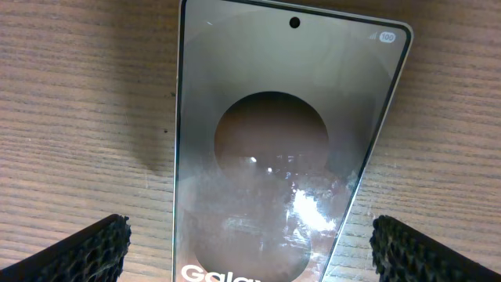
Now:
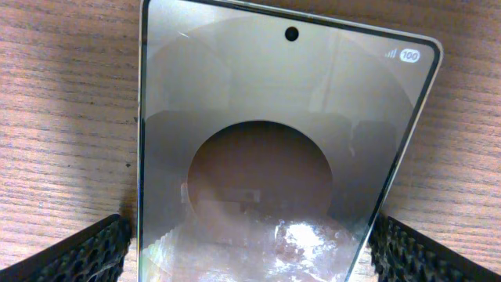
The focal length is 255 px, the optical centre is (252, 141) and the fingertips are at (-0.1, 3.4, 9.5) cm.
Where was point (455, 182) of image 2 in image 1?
[433, 143]
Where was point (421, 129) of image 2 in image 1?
[402, 99]
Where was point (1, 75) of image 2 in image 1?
[70, 61]
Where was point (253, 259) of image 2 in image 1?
[265, 206]
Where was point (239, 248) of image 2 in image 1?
[255, 197]
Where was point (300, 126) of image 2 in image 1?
[303, 96]
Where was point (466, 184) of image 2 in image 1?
[443, 145]
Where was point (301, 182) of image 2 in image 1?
[305, 143]
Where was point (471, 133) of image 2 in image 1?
[445, 101]
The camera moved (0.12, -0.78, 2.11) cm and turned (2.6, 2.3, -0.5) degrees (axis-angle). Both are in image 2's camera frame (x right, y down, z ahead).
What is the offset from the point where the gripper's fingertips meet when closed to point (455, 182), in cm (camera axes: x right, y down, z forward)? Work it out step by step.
Match in image 1: (433, 143)
Lens distortion: small
Without the rotation = (433, 143) rotated by (-2.6, -2.3, 0.5) degrees = (418, 156)
Shift in x = 418 - 455 = -37 px
Pixels from centre = 418 - 252 = 166 px
Depth = (focal length * move right - pixels from centre * move ahead) / shift = (255 * 0.12 - 166 * 2.11) / (-37) = (30.6 - 350.26) / (-37) = -319.66 / (-37) = 8.6 cm
Right of the camera = (x - centre x) * depth / focal length = (455 - 252) * 8.6 / 255 = 6.8 cm
Down from the camera = (y - centre y) * depth / focal length = (182 - 141) * 8.6 / 255 = 1.4 cm
From the fingertips = (right, down, depth) - fingertips = (6.8, 1.4, 8.6) - (-0.1, 3.4, 9.5) = (6.9, -2.0, -0.9) cm
Would closing now pinch that exact spot? no
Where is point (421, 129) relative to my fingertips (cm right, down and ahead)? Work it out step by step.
Match in image 1: (402, 99)
Lens distortion: small
Without the rotation = (402, 99) rotated by (-2.6, -2.3, 0.5) degrees = (388, 113)
Shift in x = 388 - 421 = -33 px
Pixels from centre = 388 - 252 = 136 px
Depth = (focal length * move right - pixels from centre * move ahead) / shift = (255 * 0.12 - 136 * 2.11) / (-33) = (30.6 - 286.96) / (-33) = -256.36 / (-33) = 7.8 cm
Right of the camera = (x - centre x) * depth / focal length = (421 - 252) * 7.8 / 255 = 5.2 cm
Down from the camera = (y - centre y) * depth / focal length = (129 - 141) * 7.8 / 255 = -0.4 cm
From the fingertips = (right, down, depth) - fingertips = (5.2, -0.4, 7.8) - (-0.1, 3.4, 9.5) = (5.3, -3.8, -1.7) cm
Would closing now pinch that exact spot? no
